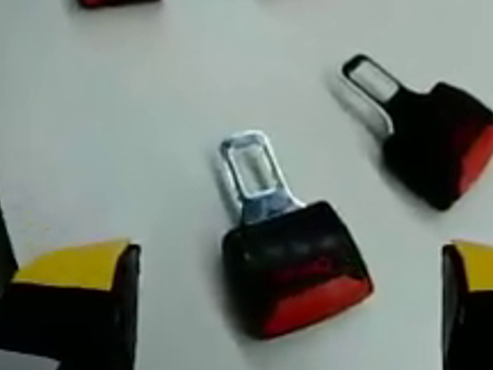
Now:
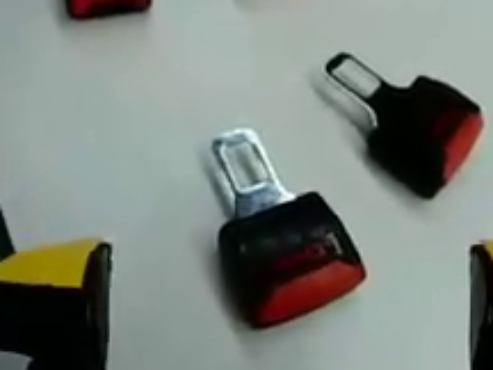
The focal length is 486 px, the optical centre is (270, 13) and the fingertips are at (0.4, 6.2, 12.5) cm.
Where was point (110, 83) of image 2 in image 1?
[119, 76]
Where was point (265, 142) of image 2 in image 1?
[276, 146]
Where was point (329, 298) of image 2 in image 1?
[335, 310]
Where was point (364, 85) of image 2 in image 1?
[381, 89]
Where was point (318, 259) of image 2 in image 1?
[325, 271]
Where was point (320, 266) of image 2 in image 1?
[327, 278]
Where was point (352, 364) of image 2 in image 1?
out of view
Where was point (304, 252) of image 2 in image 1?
[311, 263]
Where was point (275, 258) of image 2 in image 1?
[280, 269]
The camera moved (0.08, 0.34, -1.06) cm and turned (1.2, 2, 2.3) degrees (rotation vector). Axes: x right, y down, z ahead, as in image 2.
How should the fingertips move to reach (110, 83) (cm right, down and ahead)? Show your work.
In image 1: (119, 76)
Lens distortion: too large to triangulate
Depth by eye ~ 25.0 cm
Right of the camera ~ -8.6 cm
Down from the camera ~ 3.8 cm
From the fingertips = (right, down, depth) - fingertips = (-8.6, 3.8, 25.0) - (0.4, 6.2, 12.5) = (-9.0, -2.4, 12.5) cm
Between the fingers? no
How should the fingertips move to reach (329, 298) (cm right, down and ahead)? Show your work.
In image 1: (335, 310)
Lens distortion: too large to triangulate
Depth by eye ~ 17.9 cm
Right of the camera ~ 2.5 cm
Down from the camera ~ 12.0 cm
From the fingertips = (right, down, depth) - fingertips = (2.5, 12.0, 17.9) - (0.4, 6.2, 12.5) = (2.1, 5.8, 5.4) cm
Between the fingers? no
